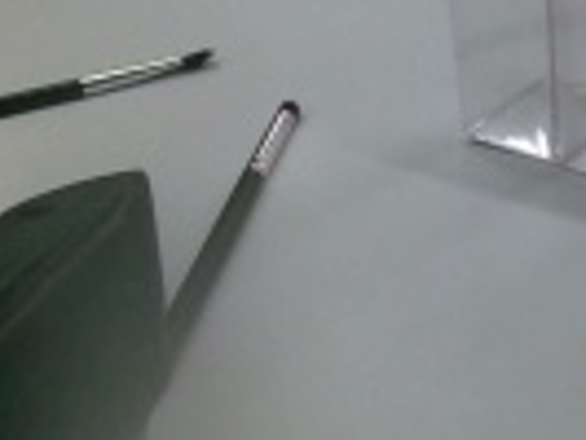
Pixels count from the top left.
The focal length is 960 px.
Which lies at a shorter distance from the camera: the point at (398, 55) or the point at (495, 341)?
point at (495, 341)
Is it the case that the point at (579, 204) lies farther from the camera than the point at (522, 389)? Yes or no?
Yes.
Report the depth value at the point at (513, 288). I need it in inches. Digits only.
10.6
